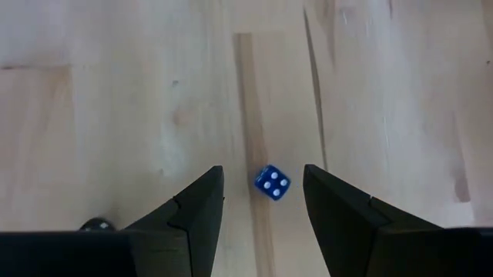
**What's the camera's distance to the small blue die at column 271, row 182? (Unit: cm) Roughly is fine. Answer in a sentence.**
The small blue die at column 271, row 182 sits 13cm from the camera.

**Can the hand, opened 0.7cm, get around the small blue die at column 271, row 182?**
no

